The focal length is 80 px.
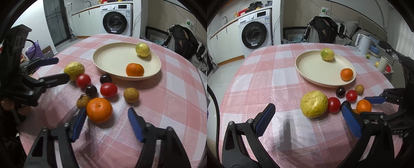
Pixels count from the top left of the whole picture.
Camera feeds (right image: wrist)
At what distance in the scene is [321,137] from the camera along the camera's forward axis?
4.46 inches

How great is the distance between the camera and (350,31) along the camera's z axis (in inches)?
55.00

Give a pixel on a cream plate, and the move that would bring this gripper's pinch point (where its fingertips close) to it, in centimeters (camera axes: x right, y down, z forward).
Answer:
(318, 69), offset (3.4, -7.3, 13.2)

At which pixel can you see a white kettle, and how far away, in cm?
(362, 44), 74.2 cm

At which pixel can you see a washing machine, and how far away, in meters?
(255, 33), 1.086 meters

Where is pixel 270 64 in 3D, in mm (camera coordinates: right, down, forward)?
(-139, -59, 260)

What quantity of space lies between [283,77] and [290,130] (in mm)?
144

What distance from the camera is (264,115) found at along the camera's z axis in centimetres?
7.8

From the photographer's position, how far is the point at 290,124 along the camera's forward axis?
12.8 cm

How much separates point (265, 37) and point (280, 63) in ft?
4.091

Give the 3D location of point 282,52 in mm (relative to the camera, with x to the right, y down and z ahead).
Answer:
(-121, -131, 339)

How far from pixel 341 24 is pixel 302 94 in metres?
1.827

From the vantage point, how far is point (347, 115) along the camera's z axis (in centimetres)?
9.0

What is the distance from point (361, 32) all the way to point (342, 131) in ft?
6.965

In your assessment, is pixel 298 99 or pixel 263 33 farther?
pixel 263 33

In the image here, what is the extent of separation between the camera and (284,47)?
15.12 inches

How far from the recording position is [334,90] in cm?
21.2

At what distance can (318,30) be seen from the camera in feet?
3.191

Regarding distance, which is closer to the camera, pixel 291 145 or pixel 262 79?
pixel 291 145

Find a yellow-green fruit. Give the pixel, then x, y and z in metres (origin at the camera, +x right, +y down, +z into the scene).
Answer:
(327, 54), at (0.073, -0.106, 0.294)

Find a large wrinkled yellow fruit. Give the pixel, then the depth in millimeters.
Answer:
[314, 104], 126 millimeters

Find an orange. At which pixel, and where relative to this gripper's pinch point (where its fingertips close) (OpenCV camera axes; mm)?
[346,74], offset (113, -54, 87)
